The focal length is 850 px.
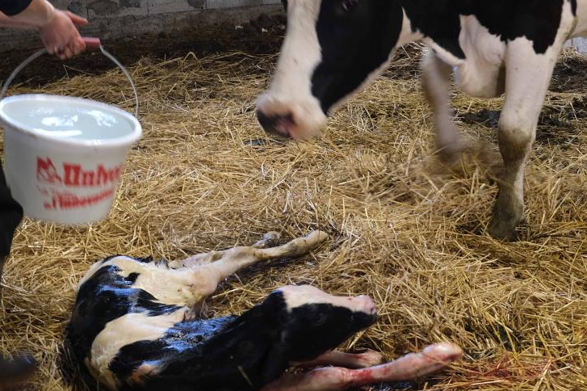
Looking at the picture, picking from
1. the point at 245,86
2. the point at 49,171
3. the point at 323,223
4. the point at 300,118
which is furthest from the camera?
the point at 245,86

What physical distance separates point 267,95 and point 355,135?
6.21 feet

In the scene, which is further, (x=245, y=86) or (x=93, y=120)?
(x=245, y=86)

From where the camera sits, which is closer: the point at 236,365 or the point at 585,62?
the point at 236,365

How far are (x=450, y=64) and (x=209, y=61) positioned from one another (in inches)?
132

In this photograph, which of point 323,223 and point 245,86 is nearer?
point 323,223

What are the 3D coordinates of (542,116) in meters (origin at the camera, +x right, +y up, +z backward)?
(1.35, 0.43, -4.62)

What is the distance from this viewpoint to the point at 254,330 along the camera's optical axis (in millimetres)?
2147

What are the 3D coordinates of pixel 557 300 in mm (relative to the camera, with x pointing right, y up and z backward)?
(813, -321, -2675)

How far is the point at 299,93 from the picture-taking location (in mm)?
2522

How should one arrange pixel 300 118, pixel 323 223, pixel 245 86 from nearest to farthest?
1. pixel 300 118
2. pixel 323 223
3. pixel 245 86

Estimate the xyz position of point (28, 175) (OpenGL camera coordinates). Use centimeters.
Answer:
(-64, 5, -204)

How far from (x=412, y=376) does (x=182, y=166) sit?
201 centimetres

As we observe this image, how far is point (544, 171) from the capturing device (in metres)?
3.65

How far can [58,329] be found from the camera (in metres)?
2.61

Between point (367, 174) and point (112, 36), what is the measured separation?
12.5ft

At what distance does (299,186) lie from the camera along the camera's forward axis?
3.65 m

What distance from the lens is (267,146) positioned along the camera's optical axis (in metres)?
4.25

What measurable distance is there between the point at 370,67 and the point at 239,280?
832mm

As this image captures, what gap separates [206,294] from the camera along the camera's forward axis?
2.72 metres

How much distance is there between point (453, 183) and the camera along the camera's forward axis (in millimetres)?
3536

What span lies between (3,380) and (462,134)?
2.41 m

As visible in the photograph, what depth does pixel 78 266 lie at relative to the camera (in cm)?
303
